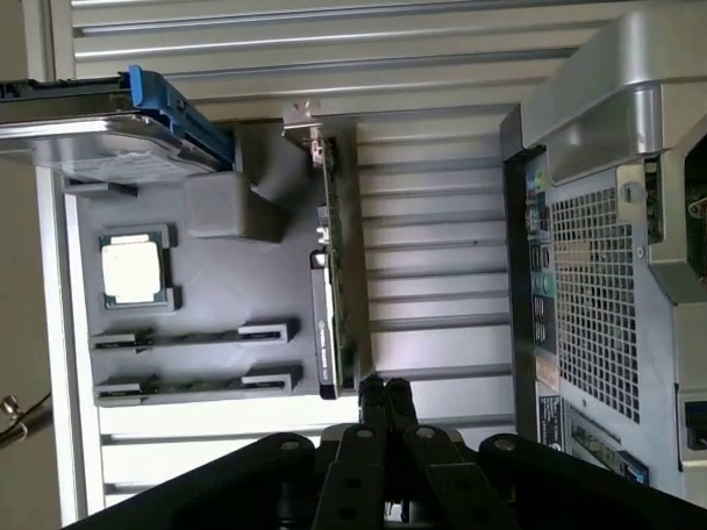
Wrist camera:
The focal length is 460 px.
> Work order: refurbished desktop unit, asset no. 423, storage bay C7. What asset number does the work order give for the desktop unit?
Asset no. 423.
> What is the Euclidean distance between the point at 333,266 and the surface at 505,428, in centimeters? Reply in plain English.
The distance from the point at 333,266 to the surface at 505,428 is 19.6 cm.
> Now find how far the holder at 193,358 is from the square silver processor chip at 133,269. I need it in centimeters. Reply in plain English.
The distance separating the square silver processor chip at 133,269 and the holder at 193,358 is roughly 8.0 cm.
> I'd like the distance from the camera to the holder at 193,358. I need it in centimeters. Reply in plain English.
The image puts the holder at 193,358 at a depth of 34.4 cm.
> Need depth of the square silver processor chip at 133,269 from the camera. I need it in centimeters. Reply in plain English.
Relative to the camera, the square silver processor chip at 133,269 sits at a depth of 33.1 cm.
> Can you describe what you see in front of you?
I'm looking at a ribbed, silvery metal surface with a dark grey tray holding computer parts, including a square chip, an upright circuit card and some slim sticks in holders. A drive-like metal box with a blue bracket is at the upper left, and a grey computer case with a perforated panel stands on the right. My black gripper is at the bottom of the view.
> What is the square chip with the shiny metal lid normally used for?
It's a processor, which carries out a computer's instructions.
